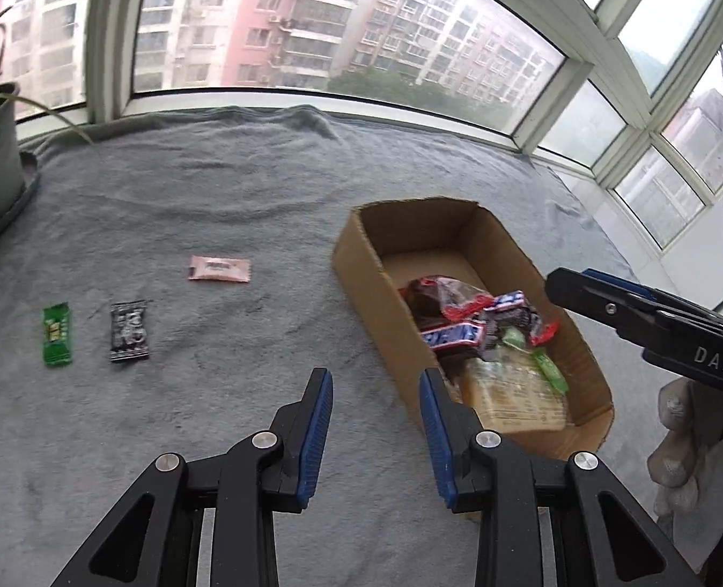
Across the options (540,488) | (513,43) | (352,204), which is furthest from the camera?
(513,43)

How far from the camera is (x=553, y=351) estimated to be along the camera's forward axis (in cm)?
28.4

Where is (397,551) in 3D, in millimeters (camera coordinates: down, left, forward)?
(168, -21, 165)

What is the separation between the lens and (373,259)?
22.1 centimetres

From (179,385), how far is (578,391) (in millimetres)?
342

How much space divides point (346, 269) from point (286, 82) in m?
0.360

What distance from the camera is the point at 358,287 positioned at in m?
0.252

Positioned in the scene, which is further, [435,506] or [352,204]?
[352,204]

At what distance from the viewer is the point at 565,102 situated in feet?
1.970

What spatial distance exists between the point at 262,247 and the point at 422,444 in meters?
0.205

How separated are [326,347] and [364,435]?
70 mm

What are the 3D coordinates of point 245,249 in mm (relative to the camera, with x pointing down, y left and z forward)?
(-37, 99, 268)

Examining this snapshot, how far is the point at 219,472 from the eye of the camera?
0.232 ft

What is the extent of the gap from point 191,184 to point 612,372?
0.574 meters

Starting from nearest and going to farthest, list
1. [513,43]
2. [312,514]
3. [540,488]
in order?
[540,488] → [312,514] → [513,43]

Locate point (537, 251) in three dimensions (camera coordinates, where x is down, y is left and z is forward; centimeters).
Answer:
(-6.5, -27.1, 45.4)

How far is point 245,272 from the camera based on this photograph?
25.3cm

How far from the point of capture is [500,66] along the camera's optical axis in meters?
0.527

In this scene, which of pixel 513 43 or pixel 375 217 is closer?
pixel 375 217

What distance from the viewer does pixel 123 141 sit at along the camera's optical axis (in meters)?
0.289

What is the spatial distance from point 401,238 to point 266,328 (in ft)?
0.506

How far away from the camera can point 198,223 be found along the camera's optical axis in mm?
265

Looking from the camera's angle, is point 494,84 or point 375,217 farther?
point 494,84
